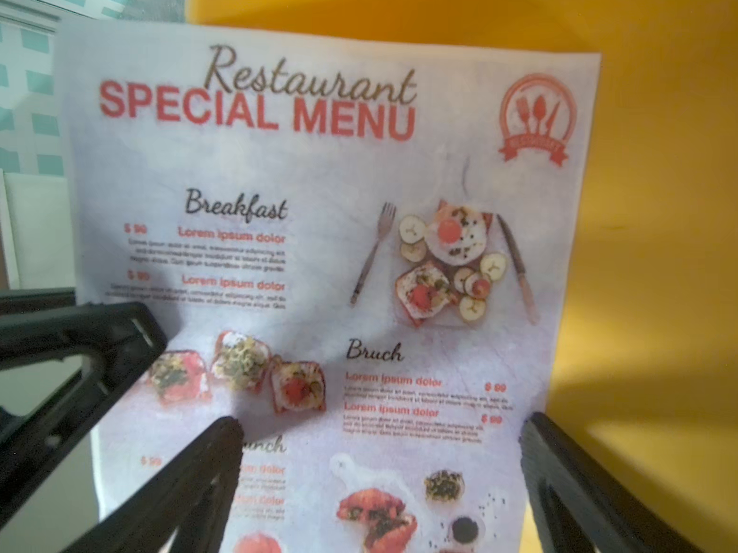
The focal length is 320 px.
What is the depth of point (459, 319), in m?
0.094
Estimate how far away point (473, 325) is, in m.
0.094
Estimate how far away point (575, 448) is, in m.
0.078
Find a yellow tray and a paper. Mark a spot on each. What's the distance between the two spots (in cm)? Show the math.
Yellow tray: pixel (697, 377), depth ≈ 7.5 cm
Paper: pixel (266, 152), depth ≈ 8.8 cm
Difference across the image ≈ 11.9 cm
Depth difference = 8.8 - 7.5 = 1.3 cm
Distance = √(difference across the image² + depth difference²) = √(11.9² + 1.3²) = 12.0 cm
